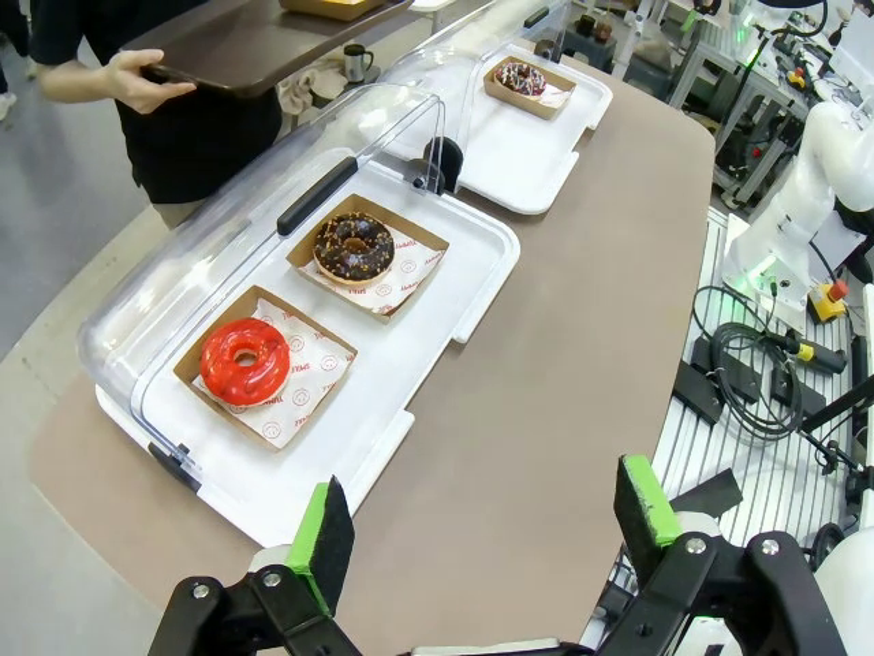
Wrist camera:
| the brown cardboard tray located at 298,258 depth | 53.8 cm. |
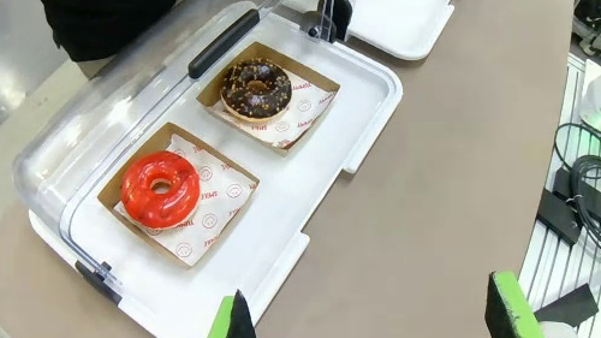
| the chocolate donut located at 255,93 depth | 54.5 cm. |
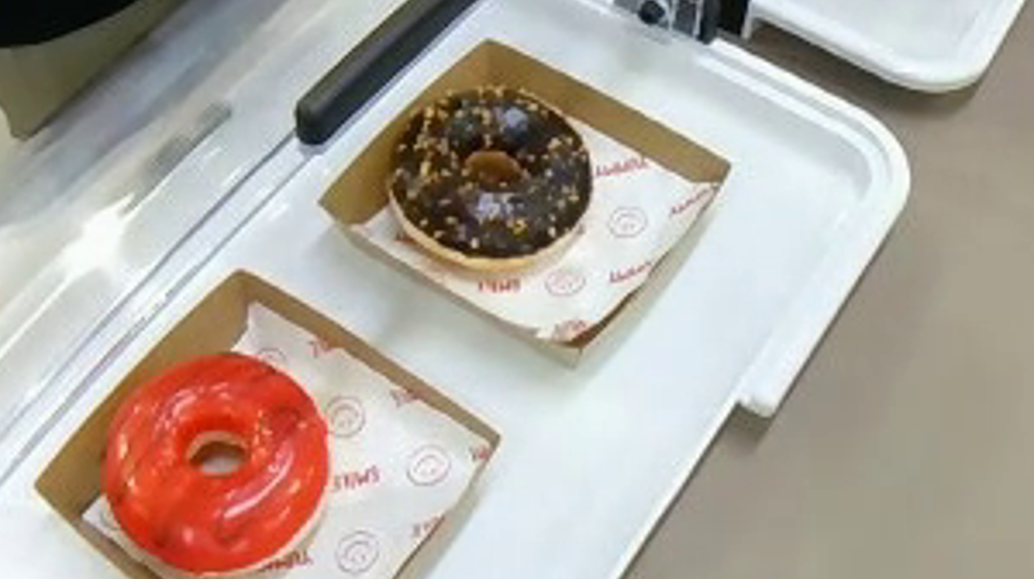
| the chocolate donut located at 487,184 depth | 54.6 cm. |
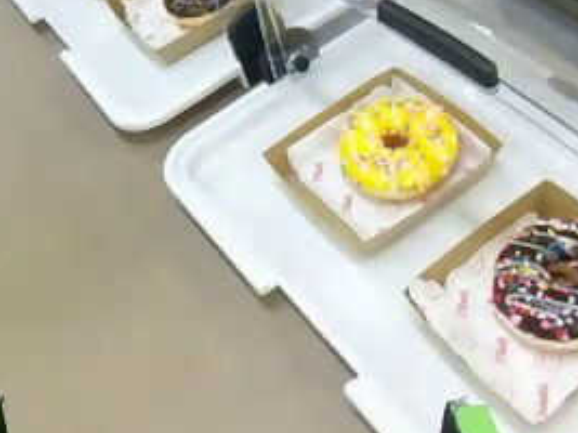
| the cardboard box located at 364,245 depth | 56.6 cm. |
